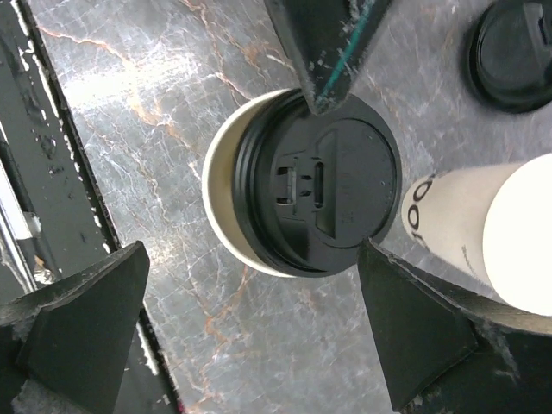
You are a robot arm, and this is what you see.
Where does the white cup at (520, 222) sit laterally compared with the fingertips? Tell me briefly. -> Just about 0.141 m to the right.
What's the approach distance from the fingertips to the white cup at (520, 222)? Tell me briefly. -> 0.036 m forward.
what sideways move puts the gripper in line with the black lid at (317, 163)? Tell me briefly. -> 0.029 m to the right, approximately.
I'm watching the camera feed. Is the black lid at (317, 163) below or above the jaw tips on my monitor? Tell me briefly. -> In the 2D image, the black lid at (317, 163) is above the jaw tips.
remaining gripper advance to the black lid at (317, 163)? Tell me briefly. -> 0.039 m along the approach axis.
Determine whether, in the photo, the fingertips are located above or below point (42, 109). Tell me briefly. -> The fingertips appear below point (42, 109) in the photo.
